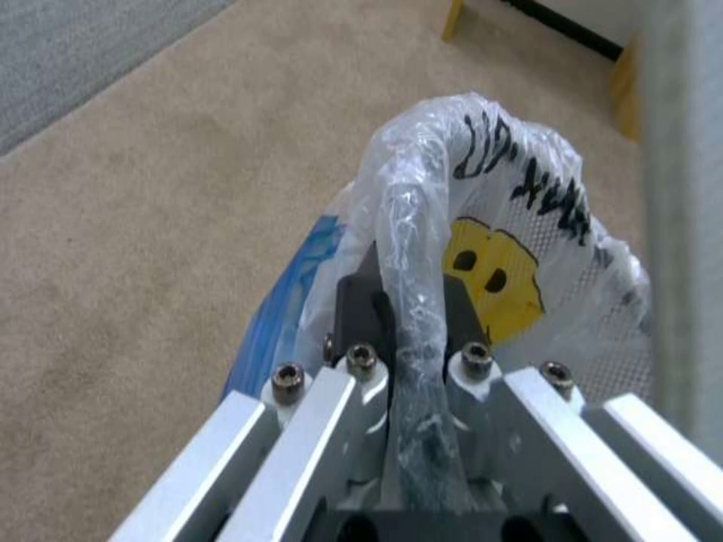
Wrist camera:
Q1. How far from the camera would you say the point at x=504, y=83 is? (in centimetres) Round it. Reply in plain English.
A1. The point at x=504, y=83 has a depth from the camera of 115 cm.

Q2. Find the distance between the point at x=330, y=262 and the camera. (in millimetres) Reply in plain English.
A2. The depth of the point at x=330, y=262 is 141 mm.

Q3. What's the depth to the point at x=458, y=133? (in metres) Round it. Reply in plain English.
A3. From the viewpoint of this photo, the point at x=458, y=133 is 0.15 m away.

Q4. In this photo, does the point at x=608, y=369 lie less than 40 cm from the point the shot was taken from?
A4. Yes.

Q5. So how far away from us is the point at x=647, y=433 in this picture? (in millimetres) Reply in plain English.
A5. The point at x=647, y=433 lies at roughly 72 mm from the camera.

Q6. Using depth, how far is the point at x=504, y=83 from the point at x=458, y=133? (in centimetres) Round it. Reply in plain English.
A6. The distance separating the point at x=504, y=83 and the point at x=458, y=133 is roughly 116 cm.

